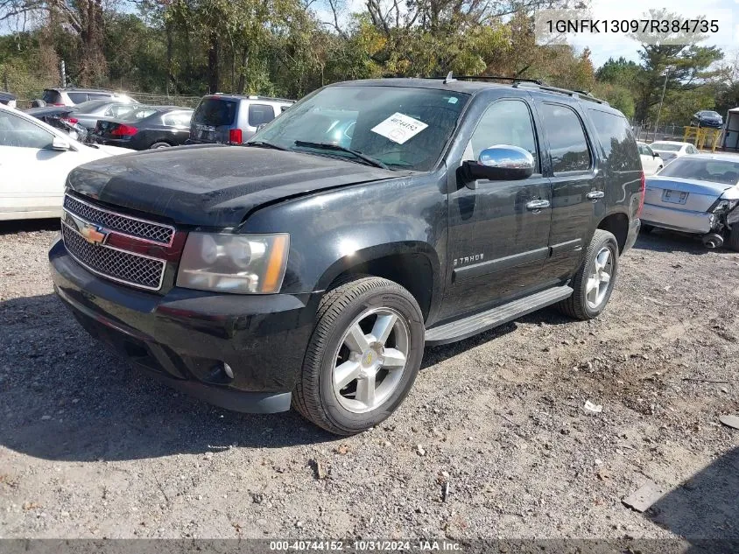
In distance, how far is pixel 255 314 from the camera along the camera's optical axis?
2.72 m

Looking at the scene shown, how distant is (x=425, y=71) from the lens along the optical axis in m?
28.9

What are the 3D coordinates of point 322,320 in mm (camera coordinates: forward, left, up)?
(2944, 221, -206)

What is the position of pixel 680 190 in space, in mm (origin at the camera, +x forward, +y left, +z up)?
(9746, -4857, 1352)

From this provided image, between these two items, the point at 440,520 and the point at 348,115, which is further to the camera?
the point at 348,115

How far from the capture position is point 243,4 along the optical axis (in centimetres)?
2527

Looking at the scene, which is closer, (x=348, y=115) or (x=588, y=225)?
(x=348, y=115)

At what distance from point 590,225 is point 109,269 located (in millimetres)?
3612

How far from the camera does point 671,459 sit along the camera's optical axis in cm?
344

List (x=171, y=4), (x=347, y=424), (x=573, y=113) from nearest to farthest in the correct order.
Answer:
1. (x=347, y=424)
2. (x=573, y=113)
3. (x=171, y=4)

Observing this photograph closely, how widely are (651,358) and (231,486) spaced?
11.5 feet

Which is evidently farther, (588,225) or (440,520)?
(588,225)

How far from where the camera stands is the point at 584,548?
2673 mm

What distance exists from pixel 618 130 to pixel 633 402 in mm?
2612

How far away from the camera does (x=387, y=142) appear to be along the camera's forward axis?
378 cm

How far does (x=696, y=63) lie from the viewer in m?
60.4

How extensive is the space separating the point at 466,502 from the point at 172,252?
1763 millimetres

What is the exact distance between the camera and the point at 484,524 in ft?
9.05

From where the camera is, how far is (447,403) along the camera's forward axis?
3.84 m

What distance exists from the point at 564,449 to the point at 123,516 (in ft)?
7.39

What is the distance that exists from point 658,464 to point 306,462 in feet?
6.22

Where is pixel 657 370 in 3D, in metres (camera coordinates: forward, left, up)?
(4.66, -2.15, -0.70)

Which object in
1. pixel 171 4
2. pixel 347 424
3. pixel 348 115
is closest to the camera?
pixel 347 424
